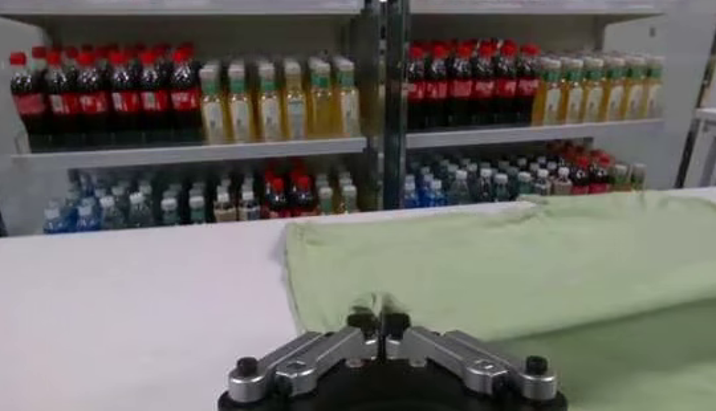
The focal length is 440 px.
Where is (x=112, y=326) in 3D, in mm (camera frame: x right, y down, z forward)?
(-190, 94, 331)

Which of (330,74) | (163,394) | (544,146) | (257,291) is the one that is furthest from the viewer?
(544,146)

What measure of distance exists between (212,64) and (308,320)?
40.91 inches

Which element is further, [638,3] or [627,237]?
[638,3]

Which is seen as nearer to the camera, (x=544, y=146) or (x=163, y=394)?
(x=163, y=394)

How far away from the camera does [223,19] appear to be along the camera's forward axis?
132.2cm

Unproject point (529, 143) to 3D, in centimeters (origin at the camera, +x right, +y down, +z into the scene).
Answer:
(62.0, -22.2, 159.4)

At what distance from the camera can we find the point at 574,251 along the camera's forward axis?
44.8cm

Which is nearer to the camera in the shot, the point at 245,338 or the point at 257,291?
the point at 245,338

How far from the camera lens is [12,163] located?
1.063 metres

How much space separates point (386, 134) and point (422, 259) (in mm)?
754

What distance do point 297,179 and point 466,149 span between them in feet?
2.102

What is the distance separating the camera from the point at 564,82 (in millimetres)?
1322

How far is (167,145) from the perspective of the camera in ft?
3.691

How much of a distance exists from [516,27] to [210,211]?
1215 millimetres

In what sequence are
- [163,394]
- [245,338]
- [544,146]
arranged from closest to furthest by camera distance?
[163,394] → [245,338] → [544,146]

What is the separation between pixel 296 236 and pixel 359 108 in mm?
826

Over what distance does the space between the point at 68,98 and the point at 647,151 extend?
1.763 metres

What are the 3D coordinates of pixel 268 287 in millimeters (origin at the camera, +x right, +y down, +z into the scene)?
(-79, 72, 385)

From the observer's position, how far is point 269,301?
0.364m

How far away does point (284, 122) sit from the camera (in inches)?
47.08

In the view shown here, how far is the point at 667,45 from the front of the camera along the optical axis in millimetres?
1394

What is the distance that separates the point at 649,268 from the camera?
41.9 centimetres
